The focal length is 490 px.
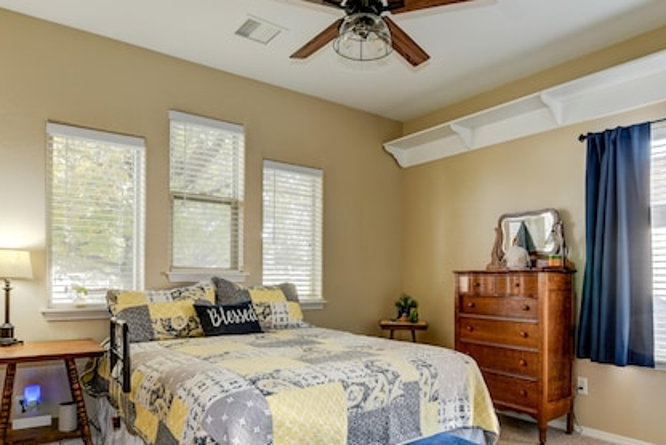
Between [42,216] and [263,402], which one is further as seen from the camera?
[42,216]

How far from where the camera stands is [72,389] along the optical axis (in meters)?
2.96

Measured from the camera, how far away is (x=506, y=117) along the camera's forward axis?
4361 millimetres

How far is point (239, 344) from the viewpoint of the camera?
2.96 m

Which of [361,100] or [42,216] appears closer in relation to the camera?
[42,216]

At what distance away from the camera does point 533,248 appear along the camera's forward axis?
12.9ft

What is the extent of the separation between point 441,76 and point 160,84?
7.60 ft

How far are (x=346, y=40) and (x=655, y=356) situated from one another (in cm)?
291

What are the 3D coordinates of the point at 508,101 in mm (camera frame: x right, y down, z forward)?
(1550, -1050, 4361)

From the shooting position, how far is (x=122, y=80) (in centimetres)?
394

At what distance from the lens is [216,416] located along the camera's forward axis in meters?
1.81

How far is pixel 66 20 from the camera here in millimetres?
3679

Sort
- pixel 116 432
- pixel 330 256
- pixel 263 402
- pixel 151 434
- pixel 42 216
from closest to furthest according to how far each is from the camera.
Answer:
pixel 263 402 < pixel 151 434 < pixel 116 432 < pixel 42 216 < pixel 330 256

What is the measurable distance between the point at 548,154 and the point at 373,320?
92.6 inches

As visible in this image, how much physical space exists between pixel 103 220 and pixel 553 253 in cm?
344

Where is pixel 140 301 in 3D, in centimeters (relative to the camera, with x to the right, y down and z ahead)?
(-128, 54, 336)

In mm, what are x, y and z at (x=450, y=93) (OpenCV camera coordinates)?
(1136, -1216, 4786)

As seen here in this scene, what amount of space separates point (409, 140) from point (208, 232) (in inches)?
89.2

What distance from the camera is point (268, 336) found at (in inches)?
130

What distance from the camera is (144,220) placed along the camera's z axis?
390 centimetres

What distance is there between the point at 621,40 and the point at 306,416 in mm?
3510

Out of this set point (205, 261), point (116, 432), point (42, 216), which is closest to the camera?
point (116, 432)

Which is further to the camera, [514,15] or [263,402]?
[514,15]
